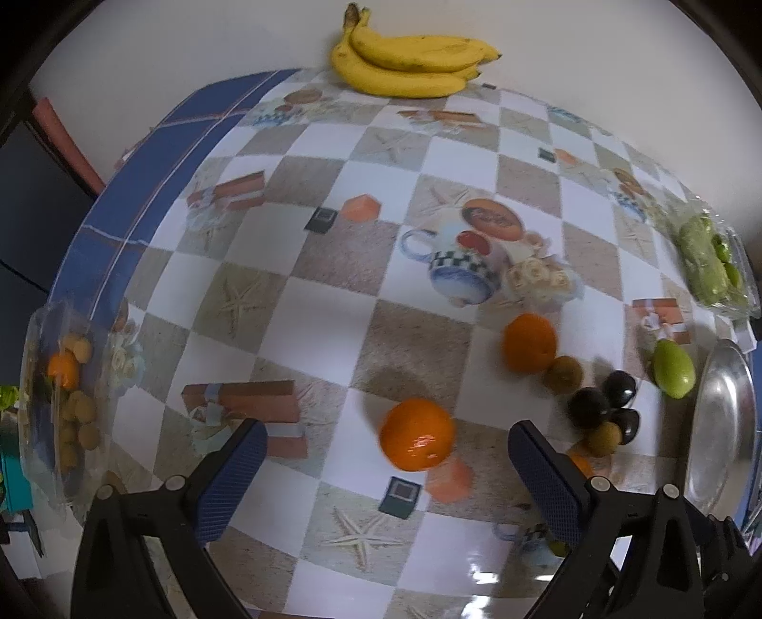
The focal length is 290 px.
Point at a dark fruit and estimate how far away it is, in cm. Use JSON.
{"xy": [588, 404], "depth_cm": 15.2}
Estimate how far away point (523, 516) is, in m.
0.150
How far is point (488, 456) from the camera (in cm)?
16.5
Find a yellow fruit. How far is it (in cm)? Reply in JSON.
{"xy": [422, 89], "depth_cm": 25.2}
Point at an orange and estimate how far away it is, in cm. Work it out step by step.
Location: (416, 437)
Opposite edges: (388, 458), (446, 410)
Apparent size = √((446 − 388)² + (458 − 410)²) = 75 px
True size ≈ 3.8 cm
Distance = focal length × true size / apparent size = 290 × 3.8 / 75 = 14.7 cm
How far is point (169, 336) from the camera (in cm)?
19.0
